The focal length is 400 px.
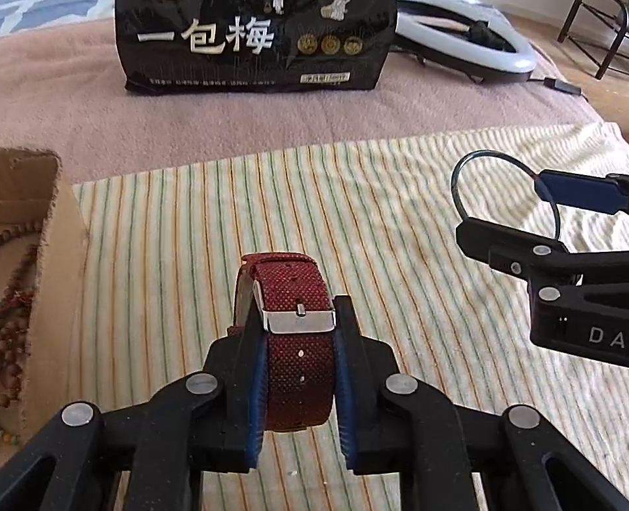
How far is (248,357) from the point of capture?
3.46 inches

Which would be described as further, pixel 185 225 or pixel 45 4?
pixel 45 4

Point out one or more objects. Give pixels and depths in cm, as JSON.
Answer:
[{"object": "watch strap", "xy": [298, 374], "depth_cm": 10.0}]

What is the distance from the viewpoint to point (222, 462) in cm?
6.8

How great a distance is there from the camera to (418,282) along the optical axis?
0.244m

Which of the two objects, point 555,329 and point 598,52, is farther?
point 598,52

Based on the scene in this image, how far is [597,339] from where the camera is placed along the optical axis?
0.103 meters

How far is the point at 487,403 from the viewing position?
20.6cm

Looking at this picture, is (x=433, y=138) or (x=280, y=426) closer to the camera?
(x=280, y=426)

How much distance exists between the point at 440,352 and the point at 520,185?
0.178 metres

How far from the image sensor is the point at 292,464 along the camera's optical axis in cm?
17.5

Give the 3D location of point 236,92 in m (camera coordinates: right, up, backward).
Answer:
(-0.067, 0.139, -0.324)

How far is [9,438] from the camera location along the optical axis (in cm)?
14.3

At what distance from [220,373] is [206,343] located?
4.87 inches

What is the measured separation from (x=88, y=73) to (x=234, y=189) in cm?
21.3

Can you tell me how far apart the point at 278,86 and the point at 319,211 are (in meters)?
0.142

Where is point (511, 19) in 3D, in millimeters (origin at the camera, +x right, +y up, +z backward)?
(965, 1090, -1523)

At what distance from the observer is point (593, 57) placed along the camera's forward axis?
1435mm
